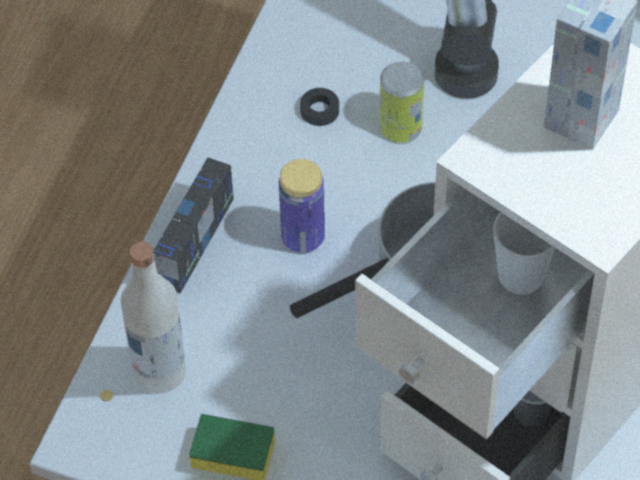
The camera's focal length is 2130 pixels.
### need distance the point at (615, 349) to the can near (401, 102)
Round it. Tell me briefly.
0.6 m

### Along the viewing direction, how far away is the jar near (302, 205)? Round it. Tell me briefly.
I'd estimate 3.0 m.

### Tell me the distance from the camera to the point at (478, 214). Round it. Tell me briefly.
Depth: 2.7 m.

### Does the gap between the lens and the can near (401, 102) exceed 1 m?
Yes.

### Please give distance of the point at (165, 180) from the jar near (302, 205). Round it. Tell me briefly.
Around 1.1 m, point to point.

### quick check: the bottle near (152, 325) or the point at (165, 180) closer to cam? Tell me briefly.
The bottle near (152, 325) is in front.

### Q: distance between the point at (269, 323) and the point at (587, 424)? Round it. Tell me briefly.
About 0.5 m, straight-line.

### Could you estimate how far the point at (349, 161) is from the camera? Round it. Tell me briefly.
About 3.2 m from the camera.

